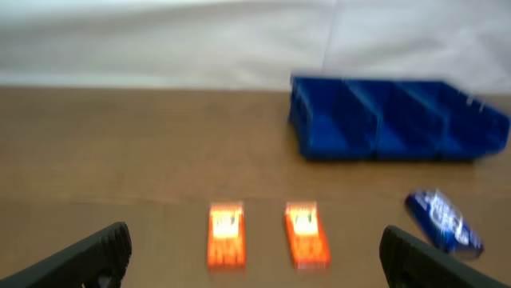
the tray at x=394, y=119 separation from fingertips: 44.5 centimetres.
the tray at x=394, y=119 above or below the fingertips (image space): Above.
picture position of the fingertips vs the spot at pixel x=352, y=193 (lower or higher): Lower.
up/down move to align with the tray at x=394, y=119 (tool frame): 8.9 centimetres down.
